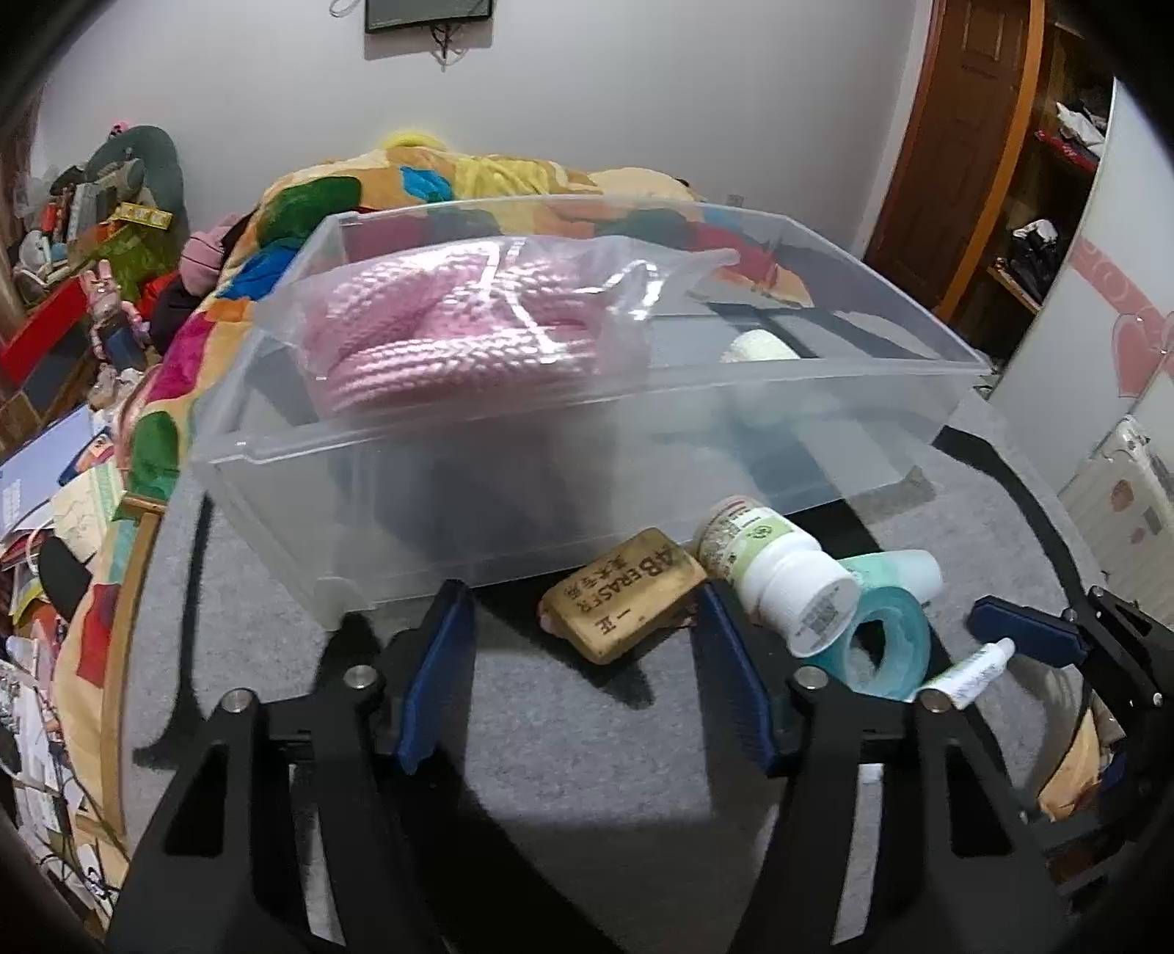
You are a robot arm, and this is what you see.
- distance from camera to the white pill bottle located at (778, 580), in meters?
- approx. 0.102 meters
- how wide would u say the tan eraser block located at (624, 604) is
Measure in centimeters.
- approx. 2.4 centimeters
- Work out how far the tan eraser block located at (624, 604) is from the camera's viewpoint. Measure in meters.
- approx. 0.110 meters
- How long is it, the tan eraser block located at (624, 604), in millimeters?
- approx. 41 millimeters
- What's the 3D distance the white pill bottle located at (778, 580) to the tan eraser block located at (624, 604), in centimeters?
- approx. 3.9 centimeters
